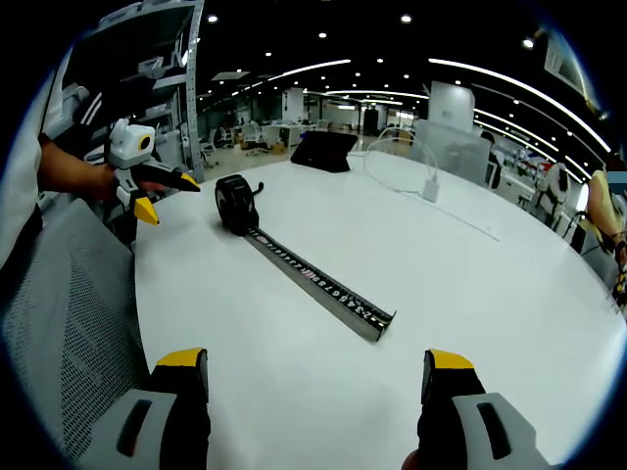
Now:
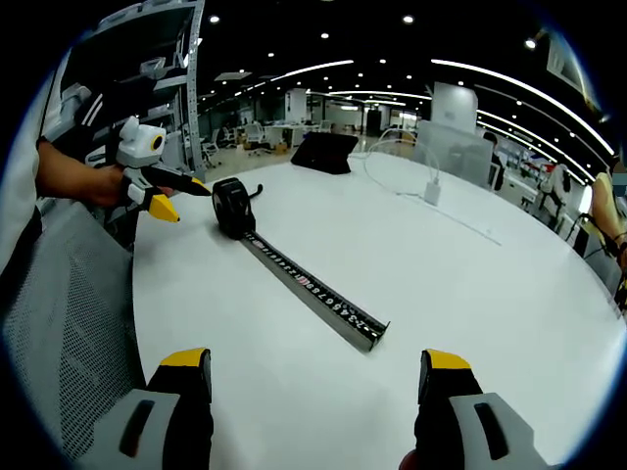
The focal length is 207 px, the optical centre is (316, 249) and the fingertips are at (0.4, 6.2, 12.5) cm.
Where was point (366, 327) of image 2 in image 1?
[373, 318]
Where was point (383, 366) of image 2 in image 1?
[387, 360]
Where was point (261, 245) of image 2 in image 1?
[265, 240]
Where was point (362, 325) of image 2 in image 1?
[369, 316]
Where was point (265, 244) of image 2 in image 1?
[269, 239]
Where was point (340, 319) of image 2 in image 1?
[347, 311]
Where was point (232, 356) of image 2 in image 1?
[231, 354]
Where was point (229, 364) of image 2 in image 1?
[229, 363]
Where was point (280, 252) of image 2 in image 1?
[284, 246]
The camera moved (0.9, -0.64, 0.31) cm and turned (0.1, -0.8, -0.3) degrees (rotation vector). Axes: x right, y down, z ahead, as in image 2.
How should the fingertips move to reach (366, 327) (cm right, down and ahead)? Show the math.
Same point in image 1: (373, 318)
Lens distortion: small
Without the rotation = (373, 318) rotated by (-0.1, 0.8, 0.3) degrees = (376, 319)
Disparity in x = 376 − 366 = 10 px
Pixels from centre = 376 − 316 = 60 px
Depth = (focal length × move right − pixels from centre × move ahead) ÷ disparity = (207 × 0.9 − 60 × 0.31) ÷ 10 = (186.3 − 18.6) ÷ 10 = 167.7 ÷ 10 = 16.8 cm
Right of the camera ≈ 4.3 cm
Down from the camera ≈ 6.8 cm
From the fingertips = (right, down, depth) − fingertips = (4.3, 6.8, 16.8) − (0.4, 6.2, 12.5) = (3.9, 0.6, 4.3) cm
Between the fingers? no
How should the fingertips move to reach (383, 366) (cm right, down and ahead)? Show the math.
Same point in image 1: (387, 360)
Lens distortion: too large to triangulate
Depth by eye ≈ 15.1 cm
Right of the camera ≈ 5.8 cm
Down from the camera ≈ 10.1 cm
From the fingertips = (right, down, depth) − fingertips = (5.8, 10.1, 15.1) − (0.4, 6.2, 12.5) = (5.4, 3.9, 2.6) cm
Between the fingers? no
